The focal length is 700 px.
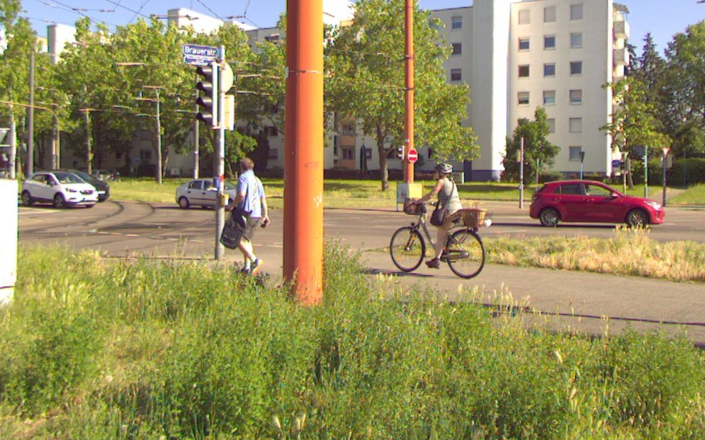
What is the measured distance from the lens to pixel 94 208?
1134 inches

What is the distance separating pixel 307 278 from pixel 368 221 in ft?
46.6

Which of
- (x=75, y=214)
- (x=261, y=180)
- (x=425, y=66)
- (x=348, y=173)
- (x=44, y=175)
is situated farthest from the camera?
(x=348, y=173)

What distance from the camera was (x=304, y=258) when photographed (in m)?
7.61

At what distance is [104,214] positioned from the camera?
2530 centimetres

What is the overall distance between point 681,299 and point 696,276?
90.5 inches

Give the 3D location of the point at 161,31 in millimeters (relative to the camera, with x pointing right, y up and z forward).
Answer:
(-15053, 14293, 53801)

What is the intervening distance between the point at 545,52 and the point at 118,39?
4240 centimetres

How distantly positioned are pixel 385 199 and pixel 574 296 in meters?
26.9

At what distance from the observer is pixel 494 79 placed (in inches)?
2756

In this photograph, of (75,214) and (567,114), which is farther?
(567,114)

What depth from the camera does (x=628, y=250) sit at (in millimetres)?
12202

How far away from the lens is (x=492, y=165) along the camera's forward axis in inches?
2776

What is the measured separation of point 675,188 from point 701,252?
46049mm

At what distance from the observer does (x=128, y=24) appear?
53.1 metres

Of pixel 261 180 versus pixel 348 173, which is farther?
pixel 348 173

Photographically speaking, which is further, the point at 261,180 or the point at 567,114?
the point at 567,114

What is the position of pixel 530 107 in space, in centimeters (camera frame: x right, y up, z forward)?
(1852, 1134, 7234)

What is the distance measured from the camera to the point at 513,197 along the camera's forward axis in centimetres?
2263

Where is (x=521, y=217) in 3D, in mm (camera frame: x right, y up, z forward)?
(5397, 101, 22533)

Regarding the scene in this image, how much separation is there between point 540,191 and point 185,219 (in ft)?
37.7

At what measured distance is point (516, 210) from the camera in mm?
22482

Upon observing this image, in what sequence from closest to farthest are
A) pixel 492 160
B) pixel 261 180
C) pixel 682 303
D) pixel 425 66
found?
1. pixel 682 303
2. pixel 261 180
3. pixel 425 66
4. pixel 492 160
